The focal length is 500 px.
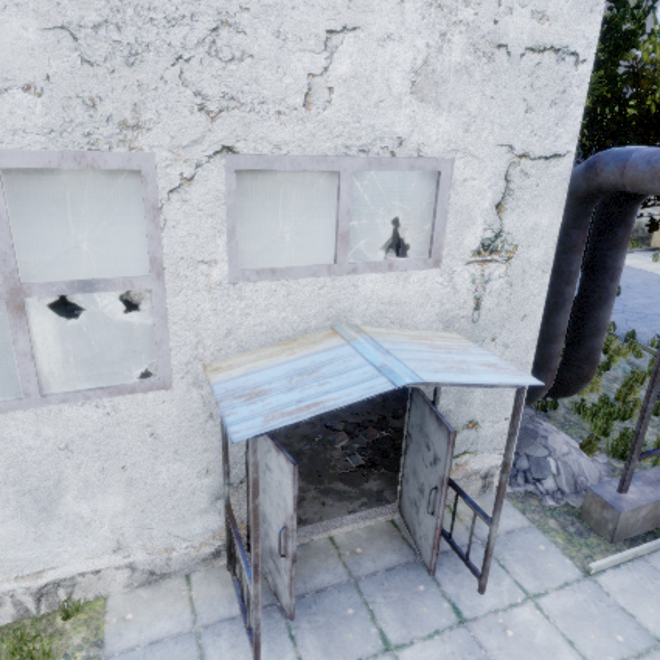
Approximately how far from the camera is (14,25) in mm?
3845

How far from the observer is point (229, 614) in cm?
600

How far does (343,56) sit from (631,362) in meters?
12.1

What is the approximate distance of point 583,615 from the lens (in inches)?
246

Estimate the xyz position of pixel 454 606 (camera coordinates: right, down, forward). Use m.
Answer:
(1.52, 3.41, 6.27)

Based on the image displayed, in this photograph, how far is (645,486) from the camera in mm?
7677

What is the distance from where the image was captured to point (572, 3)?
18.7 feet

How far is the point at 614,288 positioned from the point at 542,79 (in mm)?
3944

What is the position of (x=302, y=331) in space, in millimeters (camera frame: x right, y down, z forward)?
(-340, 14, 5850)

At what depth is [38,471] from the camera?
17.1ft

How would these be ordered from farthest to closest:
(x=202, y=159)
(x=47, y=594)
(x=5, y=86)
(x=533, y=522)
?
1. (x=533, y=522)
2. (x=47, y=594)
3. (x=202, y=159)
4. (x=5, y=86)

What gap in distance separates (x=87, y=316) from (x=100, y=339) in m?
0.65

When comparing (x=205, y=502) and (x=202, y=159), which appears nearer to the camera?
(x=202, y=159)

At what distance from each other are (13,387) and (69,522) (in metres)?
6.36

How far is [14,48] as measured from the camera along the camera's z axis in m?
3.89

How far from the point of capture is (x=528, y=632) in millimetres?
6000

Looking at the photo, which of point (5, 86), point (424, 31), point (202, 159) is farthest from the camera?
point (424, 31)

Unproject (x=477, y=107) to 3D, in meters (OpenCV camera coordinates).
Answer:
(1.68, -2.55, 5.70)

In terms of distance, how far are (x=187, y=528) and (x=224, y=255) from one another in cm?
350

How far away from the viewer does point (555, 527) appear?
7633mm

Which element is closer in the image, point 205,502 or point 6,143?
point 6,143

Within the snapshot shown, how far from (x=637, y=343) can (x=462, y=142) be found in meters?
10.9
